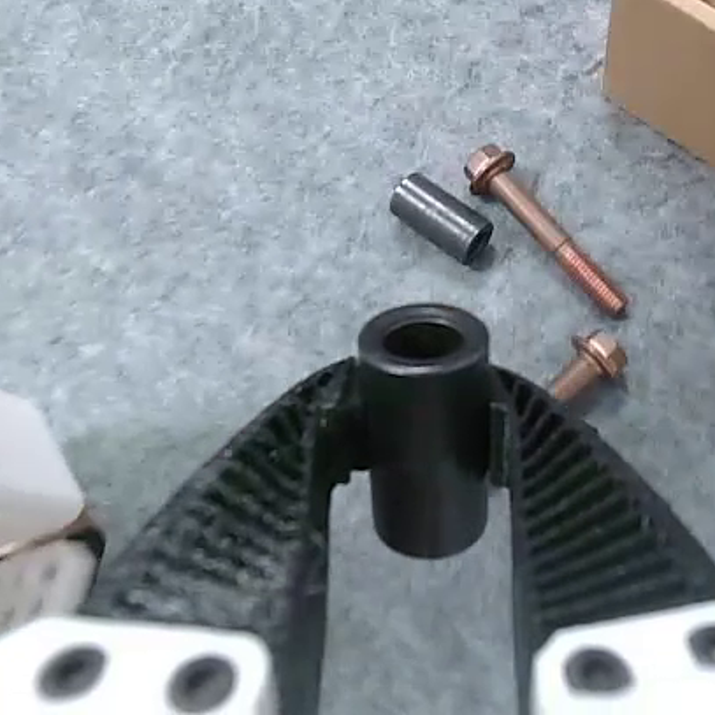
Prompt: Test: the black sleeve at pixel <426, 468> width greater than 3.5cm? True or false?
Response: false

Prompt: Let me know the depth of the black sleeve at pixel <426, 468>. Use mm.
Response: 126mm, roughly.

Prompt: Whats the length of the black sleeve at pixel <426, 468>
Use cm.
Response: It's about 4.3cm long.

